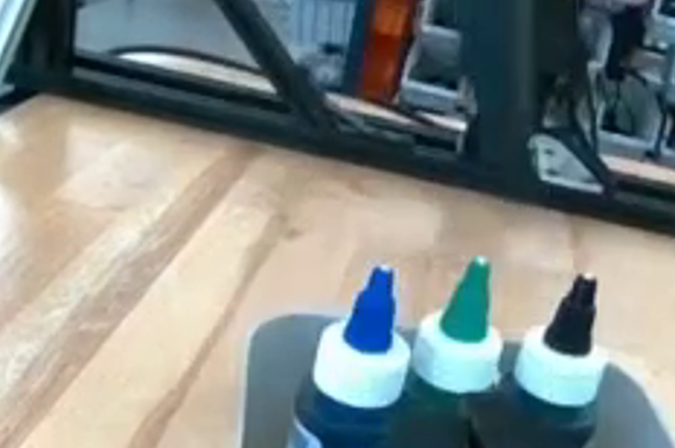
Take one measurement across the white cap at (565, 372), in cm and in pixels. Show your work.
Physical size ≈ 2.7 cm
Opposite edges: (518, 354), (596, 385)
Size in pixels = sqrt((596 - 518)^2 + (385 - 354)^2) = 84 px
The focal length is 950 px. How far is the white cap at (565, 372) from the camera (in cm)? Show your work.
Depth = focal length * physical size / size in pixels = 950 * 2.7 / 84 = 30.5 cm
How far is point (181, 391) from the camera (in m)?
0.415
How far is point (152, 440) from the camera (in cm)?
38.1
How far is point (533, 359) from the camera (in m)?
0.300
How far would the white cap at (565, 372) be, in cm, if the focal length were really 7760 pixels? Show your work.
Depth = focal length * physical size / size in pixels = 7760 * 2.7 / 84 = 249.4 cm
